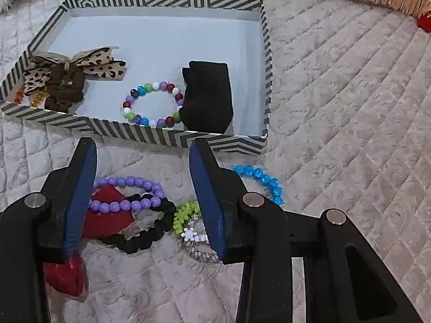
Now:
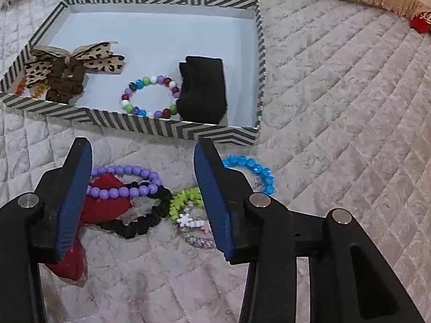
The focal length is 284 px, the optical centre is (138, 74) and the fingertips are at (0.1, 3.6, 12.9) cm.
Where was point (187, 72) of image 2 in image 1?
[190, 77]
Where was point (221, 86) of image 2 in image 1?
[226, 92]
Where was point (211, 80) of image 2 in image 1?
[215, 86]
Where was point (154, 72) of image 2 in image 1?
[156, 78]
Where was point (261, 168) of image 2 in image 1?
[269, 179]
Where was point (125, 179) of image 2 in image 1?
[126, 191]
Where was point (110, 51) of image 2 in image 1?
[110, 57]
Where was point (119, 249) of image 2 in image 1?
[121, 264]
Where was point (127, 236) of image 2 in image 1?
[128, 251]
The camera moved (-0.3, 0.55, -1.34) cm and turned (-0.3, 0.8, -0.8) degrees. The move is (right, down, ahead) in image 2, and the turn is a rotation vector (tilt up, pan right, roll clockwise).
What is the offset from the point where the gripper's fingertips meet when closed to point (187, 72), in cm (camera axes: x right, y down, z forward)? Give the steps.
Match in image 1: (190, 77)
Lens distortion: small
Without the rotation = (190, 77) rotated by (0.3, -0.8, 0.8) degrees = (186, 76)
Shift in y = 76 - 72 = 4 px, too small to triangulate
Depth by eye: about 32.4 cm
Right of the camera = (x - centre x) * depth / focal length = (187 - 138) * 32.4 / 284 = 5.6 cm
Down from the camera = (y - centre y) * depth / focal length = (72 - 74) * 32.4 / 284 = -0.2 cm
Offset = (right, down, depth) - fingertips = (5.6, -0.2, 32.4) - (0.1, 3.6, 12.9) = (5.5, -3.8, 19.5) cm
Would the fingertips close on that exact spot? no
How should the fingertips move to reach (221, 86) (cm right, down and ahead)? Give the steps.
Match in image 1: (226, 92)
Lens distortion: small
Without the rotation = (226, 92) rotated by (0.3, -0.8, 0.8) degrees = (221, 92)
Shift in y = 92 - 86 = 6 px, too small to triangulate
Depth by eye: about 28.6 cm
Right of the camera: about 8.6 cm
Down from the camera: about 1.3 cm
Offset = (right, down, depth) - fingertips = (8.6, 1.3, 28.6) - (0.1, 3.6, 12.9) = (8.5, -2.3, 15.7) cm
Would the fingertips close on that exact spot? no
